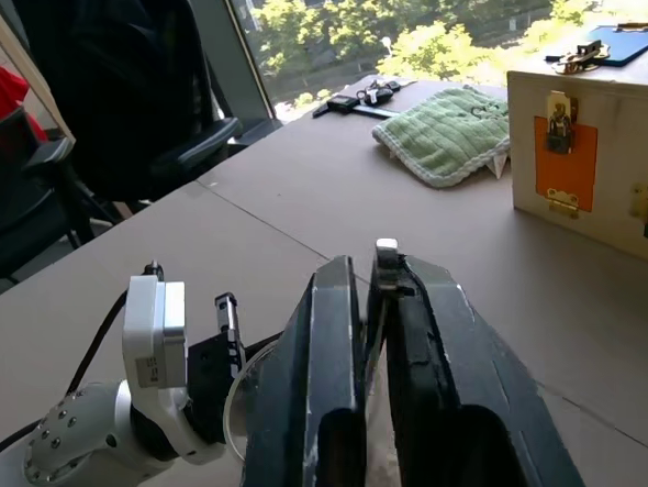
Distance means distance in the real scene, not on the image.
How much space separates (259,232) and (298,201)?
6.2 cm

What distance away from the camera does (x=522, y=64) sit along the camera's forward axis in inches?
12.75

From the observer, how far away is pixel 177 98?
3.031 feet

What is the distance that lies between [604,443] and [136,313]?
0.24 m

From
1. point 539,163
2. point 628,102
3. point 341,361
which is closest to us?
point 341,361

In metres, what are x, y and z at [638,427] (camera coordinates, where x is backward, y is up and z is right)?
(-0.230, -0.097, 0.167)

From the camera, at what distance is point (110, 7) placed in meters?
0.88

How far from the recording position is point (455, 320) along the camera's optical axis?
6.9cm

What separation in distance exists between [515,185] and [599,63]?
11.5 cm

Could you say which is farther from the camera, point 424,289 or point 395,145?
point 395,145

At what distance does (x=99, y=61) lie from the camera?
0.90 meters

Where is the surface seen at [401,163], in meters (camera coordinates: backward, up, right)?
(-0.519, 0.094, 0.091)

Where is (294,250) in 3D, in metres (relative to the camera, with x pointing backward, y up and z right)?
(-0.446, -0.008, -0.029)

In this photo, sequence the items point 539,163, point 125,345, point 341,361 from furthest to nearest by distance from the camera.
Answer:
point 539,163 > point 125,345 > point 341,361

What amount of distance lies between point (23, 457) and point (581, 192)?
1.260 feet

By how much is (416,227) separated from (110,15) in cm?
82.1

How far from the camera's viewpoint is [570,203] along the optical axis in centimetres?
33.4

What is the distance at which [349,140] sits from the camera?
2.016 ft

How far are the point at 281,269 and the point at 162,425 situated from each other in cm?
22.7

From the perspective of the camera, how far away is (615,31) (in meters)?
0.31

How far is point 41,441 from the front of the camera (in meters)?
0.22

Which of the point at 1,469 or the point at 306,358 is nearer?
the point at 306,358
